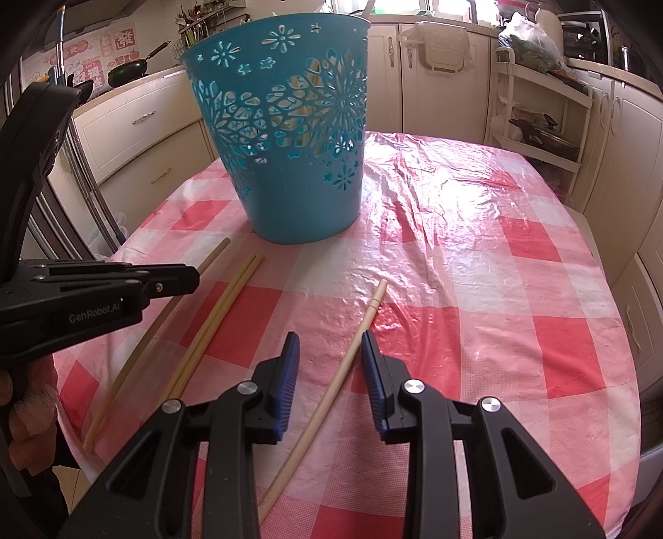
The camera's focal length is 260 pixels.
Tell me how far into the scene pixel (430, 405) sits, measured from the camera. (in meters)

0.068

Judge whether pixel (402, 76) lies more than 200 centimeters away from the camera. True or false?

false

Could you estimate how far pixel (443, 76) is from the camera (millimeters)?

687

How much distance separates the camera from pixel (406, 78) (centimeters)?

75.0

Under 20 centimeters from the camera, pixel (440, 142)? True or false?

false

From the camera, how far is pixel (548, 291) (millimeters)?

132

